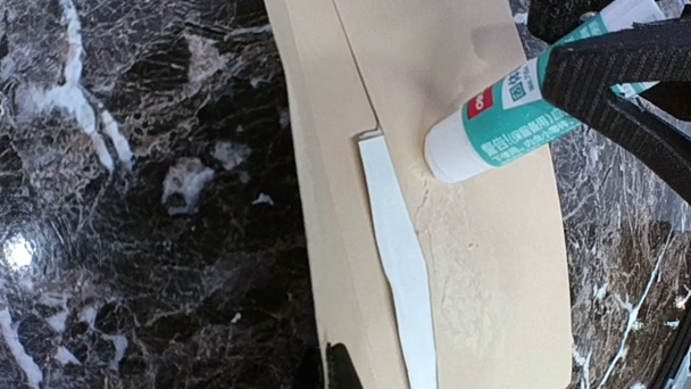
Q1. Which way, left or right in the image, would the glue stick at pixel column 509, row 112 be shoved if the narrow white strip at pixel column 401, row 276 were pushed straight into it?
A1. right

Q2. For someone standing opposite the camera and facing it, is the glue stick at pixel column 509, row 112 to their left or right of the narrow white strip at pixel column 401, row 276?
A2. left

